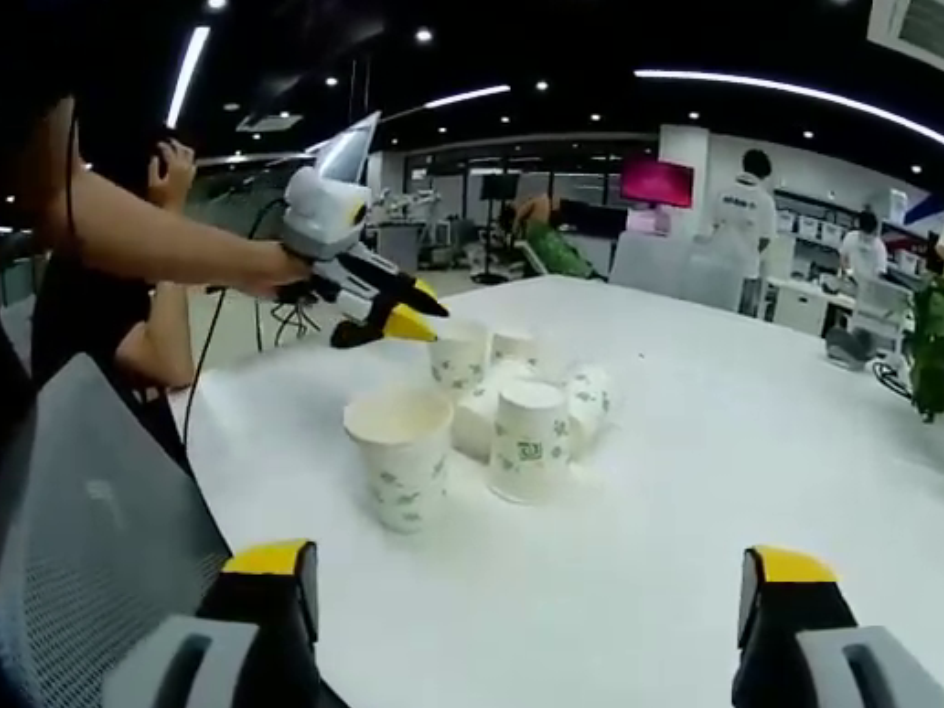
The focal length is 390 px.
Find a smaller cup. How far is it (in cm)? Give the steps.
Location: (458, 352)
Edge pixels: (430, 359), (485, 359)
Apparent size = 485 - 430 = 55 px
Physical size ~ 5.8 cm
Distance = focal length * physical size / apparent size = 390 * 5.8 / 55 = 41.1 cm
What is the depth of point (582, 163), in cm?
475.7
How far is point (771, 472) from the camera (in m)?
0.339
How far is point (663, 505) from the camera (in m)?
0.300
